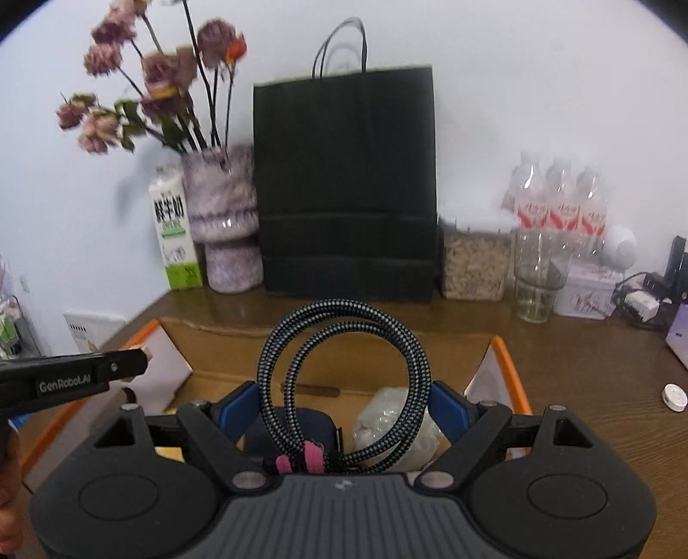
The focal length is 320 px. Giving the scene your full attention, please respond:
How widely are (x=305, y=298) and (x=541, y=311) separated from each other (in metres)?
0.345

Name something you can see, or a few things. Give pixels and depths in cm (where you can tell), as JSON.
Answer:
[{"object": "coiled black-and-white braided cable", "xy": [344, 366]}, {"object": "white disc", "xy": [674, 396]}, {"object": "black paper bag", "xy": [344, 185], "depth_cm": 39.9}, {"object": "glass", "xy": [535, 280]}, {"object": "milk carton", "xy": [174, 232], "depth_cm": 49.7}]

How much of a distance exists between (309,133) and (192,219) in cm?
22.8

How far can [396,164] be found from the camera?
36.8cm

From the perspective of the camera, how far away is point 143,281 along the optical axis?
696mm

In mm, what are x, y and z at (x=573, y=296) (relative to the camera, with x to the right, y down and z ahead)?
(328, -19, 375)

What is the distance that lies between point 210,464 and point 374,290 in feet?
1.327

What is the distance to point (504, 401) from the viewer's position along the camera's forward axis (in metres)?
0.197

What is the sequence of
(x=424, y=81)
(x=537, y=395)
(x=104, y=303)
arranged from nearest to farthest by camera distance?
(x=537, y=395) < (x=424, y=81) < (x=104, y=303)

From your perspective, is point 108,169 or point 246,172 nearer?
point 246,172

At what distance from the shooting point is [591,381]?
268 millimetres

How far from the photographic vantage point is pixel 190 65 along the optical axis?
0.926 feet

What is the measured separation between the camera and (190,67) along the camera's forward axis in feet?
0.934

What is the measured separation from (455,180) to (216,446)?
50.8 centimetres

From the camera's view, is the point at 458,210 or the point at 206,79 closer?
the point at 206,79

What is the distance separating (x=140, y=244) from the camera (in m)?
0.645

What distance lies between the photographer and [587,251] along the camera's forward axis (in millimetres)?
406

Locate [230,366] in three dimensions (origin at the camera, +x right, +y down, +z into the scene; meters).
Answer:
(-0.116, 0.057, 0.307)
